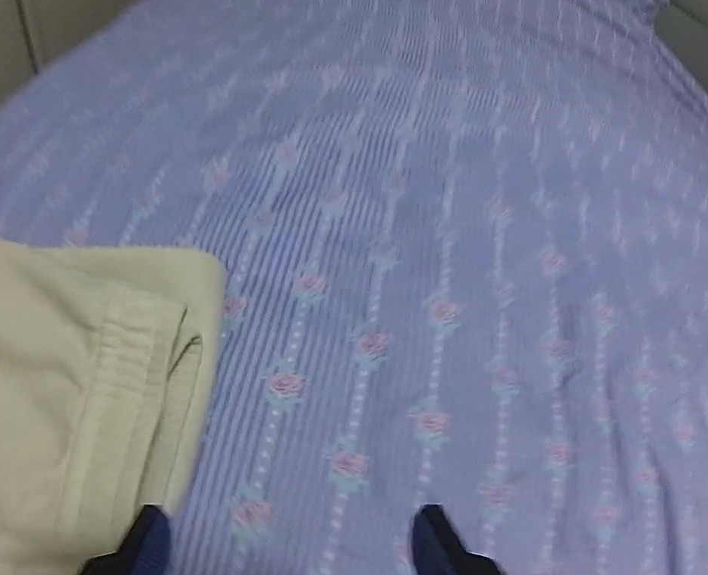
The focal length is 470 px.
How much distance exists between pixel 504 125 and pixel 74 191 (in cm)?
51.1

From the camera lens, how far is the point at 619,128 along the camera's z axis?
2.273 feet

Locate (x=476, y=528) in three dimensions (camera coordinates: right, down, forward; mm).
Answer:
(83, 147, 263)

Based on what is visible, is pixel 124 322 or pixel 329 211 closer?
pixel 124 322

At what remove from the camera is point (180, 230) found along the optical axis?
1.249 feet

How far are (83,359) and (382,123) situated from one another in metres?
0.405

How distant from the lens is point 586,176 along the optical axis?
55.1cm

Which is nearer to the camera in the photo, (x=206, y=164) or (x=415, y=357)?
(x=415, y=357)

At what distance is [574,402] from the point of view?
331 mm

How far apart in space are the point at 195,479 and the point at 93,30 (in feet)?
5.817

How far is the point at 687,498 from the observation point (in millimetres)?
309

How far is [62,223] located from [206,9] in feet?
1.940

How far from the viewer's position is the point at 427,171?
0.478 m

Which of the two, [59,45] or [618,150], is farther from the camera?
[59,45]

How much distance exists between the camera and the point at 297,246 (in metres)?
0.388

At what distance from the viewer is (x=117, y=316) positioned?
10.30 inches

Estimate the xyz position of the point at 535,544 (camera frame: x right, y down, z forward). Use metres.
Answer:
(0.128, 0.162, 0.263)

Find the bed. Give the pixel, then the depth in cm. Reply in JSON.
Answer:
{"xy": [474, 243], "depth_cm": 42.6}
